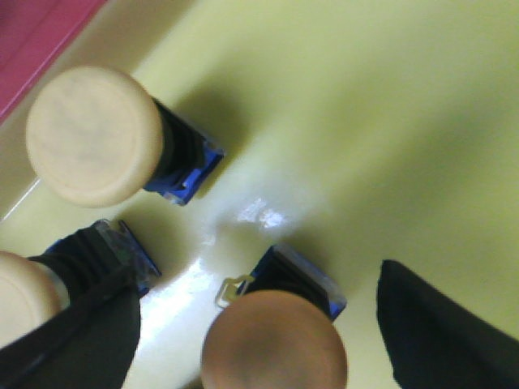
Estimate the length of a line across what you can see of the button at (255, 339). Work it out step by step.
True size ≈ 3.4 cm
Endpoints: (206, 339), (340, 339)
Size in the image = 340 − 206 = 134 px
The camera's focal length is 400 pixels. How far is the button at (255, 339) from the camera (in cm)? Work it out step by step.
Distance = focal length × true size / size in the image = 400 × 3.4 / 134 = 10.1 cm
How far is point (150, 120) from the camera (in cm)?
11.0
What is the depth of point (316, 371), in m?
0.095
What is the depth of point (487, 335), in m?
0.076
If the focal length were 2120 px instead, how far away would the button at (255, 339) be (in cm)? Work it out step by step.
Distance = focal length × true size / size in the image = 2120 × 3.4 / 134 = 53.8 cm
